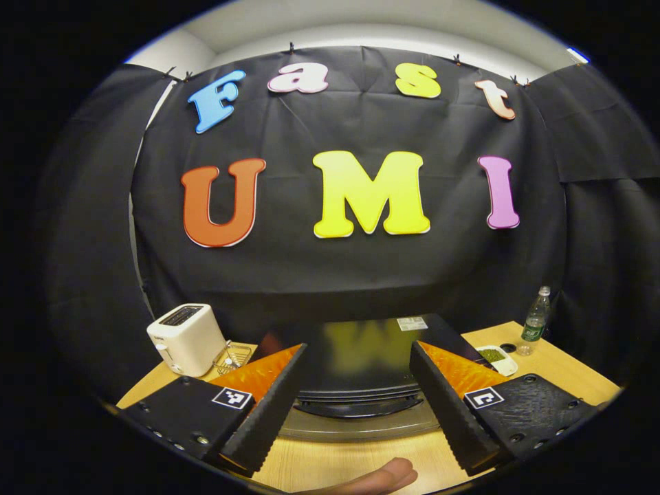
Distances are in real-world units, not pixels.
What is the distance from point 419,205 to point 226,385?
1.976ft

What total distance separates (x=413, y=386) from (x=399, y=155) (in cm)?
61.5

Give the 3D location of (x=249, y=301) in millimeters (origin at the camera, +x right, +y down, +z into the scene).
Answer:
(-235, 171, 582)

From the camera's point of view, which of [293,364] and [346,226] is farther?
[346,226]

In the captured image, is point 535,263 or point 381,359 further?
point 535,263

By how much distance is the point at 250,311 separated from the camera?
23.03 inches

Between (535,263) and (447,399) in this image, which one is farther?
(535,263)

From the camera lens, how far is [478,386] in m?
0.061

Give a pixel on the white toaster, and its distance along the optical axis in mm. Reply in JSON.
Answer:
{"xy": [185, 338], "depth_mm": 368}

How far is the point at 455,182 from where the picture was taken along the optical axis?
1.807ft

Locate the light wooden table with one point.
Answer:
(564, 374)

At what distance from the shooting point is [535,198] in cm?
51.2

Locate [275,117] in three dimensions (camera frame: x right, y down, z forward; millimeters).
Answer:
(-193, -467, 576)

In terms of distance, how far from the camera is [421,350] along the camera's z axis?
0.114m

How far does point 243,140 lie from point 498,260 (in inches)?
36.37

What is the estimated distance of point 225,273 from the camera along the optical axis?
1.910 ft

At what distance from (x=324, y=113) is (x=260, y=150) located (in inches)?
9.36

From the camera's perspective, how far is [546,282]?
1.703ft

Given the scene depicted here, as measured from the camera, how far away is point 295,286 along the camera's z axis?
1.880 feet
